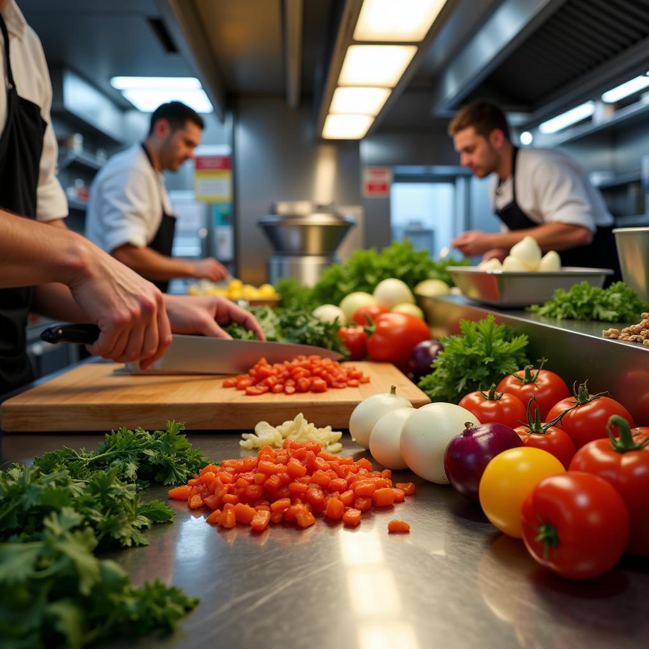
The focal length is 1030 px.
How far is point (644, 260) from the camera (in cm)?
98.8
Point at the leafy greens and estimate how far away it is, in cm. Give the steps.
Pixel: (366, 274)
Opposite edges: (280, 294), (467, 260)
Size in pixels = sqrt((467 - 280)**2 + (294 - 260)**2) = 190 px
Real size ~ 30.0 cm
Distance = focal length * real size / size in pixels = 1030 * 30.0 / 190 = 162.6 cm
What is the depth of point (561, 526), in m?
0.70
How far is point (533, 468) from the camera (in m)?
0.75
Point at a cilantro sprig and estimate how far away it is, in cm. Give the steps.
Pixel: (291, 328)
Opposite edges: (227, 326), (342, 341)
Size in pixels = sqrt((342 - 227)**2 + (341 - 326)**2) = 116 px
Real size ~ 14.6 cm
Distance = focal length * real size / size in pixels = 1030 * 14.6 / 116 = 129.6 cm
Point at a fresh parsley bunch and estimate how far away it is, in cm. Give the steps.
Pixel: (132, 456)
Opposite edges: (33, 461), (204, 454)
Size in pixels = sqrt((204 - 33)**2 + (461 - 454)**2) = 171 px
Real size ~ 14.2 cm
Distance = focal length * real size / size in pixels = 1030 * 14.2 / 171 = 85.5 cm
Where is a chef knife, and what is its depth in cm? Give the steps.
Pixel: (199, 350)
Opposite edges: (41, 337), (340, 358)
Size in pixels = sqrt((340 - 41)**2 + (358 - 337)**2) = 300 px
Real size ~ 34.3 cm
Distance = focal length * real size / size in pixels = 1030 * 34.3 / 300 = 117.8 cm
